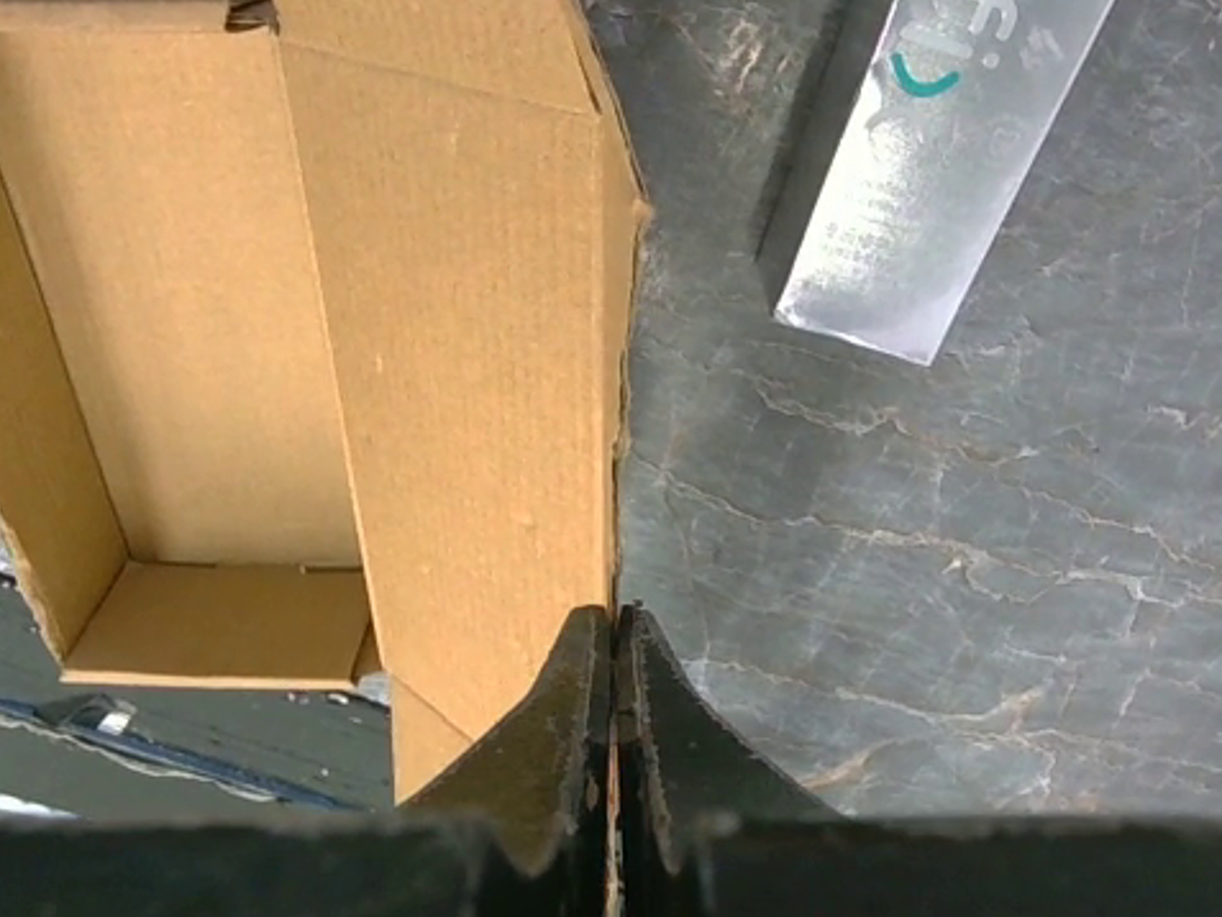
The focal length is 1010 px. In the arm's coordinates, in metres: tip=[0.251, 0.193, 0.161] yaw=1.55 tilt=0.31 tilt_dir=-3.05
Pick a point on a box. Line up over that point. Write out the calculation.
Box: pixel (262, 262)
Where the gripper would land: (617, 501)
Gap right in the picture ≈ -0.098 m
Gap up in the picture ≈ 0.005 m
Picture right, in the arm's axes = (cos(yaw), sin(yaw)) = (cos(1.55), sin(1.55)) = (0.021, 1.000)
Picture up, in the arm's axes = (-sin(yaw), cos(yaw)) = (-1.000, 0.021)
Move = gap right · picture right + gap up · picture up = -0.098 · (0.021, 1.000) + 0.005 · (-1.000, 0.021) = (-0.007, -0.098) m
Target = tip + move = (0.251, 0.193) + (-0.007, -0.098) = (0.244, 0.095) m
Distance to move = √((-0.007)² + (-0.098)²) = 0.098 m
Lined up already (within 0.02 m)? 0.098 ≥ 0.02, so no
